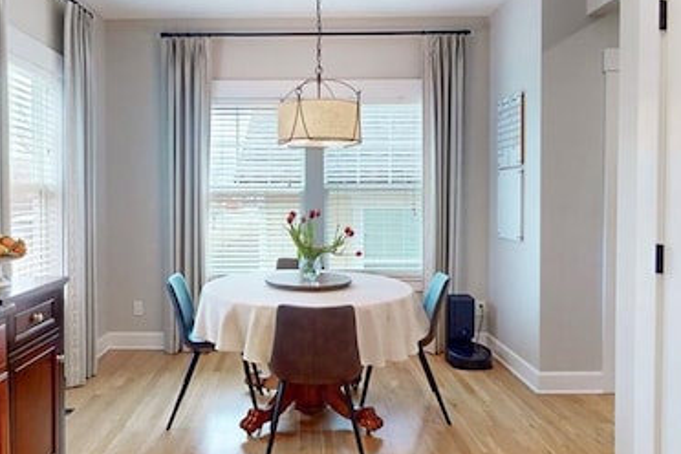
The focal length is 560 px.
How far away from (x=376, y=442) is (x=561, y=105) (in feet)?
8.02

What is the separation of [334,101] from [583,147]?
1.85 m

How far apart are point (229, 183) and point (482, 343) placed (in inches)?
98.2

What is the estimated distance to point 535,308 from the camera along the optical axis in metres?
3.99

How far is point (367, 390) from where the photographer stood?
3.70m

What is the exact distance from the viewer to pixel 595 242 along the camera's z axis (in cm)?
396

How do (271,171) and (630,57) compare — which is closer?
(630,57)

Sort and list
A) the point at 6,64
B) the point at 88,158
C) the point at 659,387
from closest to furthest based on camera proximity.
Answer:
the point at 659,387 < the point at 6,64 < the point at 88,158

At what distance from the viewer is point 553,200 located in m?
3.90

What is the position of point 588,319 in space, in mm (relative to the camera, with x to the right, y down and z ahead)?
(1646, 612, 3975)

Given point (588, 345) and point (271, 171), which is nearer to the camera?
point (588, 345)

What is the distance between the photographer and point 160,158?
4645 mm

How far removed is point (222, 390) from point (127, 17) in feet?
10.2

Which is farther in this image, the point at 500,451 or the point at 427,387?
the point at 427,387

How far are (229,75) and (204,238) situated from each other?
140 centimetres

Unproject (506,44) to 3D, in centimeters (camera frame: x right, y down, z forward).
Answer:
(126, -141, 441)

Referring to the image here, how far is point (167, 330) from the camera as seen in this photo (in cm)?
460

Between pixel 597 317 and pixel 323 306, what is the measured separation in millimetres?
2210

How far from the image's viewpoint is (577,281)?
13.0 feet

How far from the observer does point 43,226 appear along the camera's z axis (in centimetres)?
355

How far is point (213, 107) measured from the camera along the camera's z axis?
184 inches

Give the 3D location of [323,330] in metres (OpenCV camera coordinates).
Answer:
(-0.09, 0.47, 2.60)

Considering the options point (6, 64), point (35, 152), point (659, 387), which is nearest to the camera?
point (659, 387)
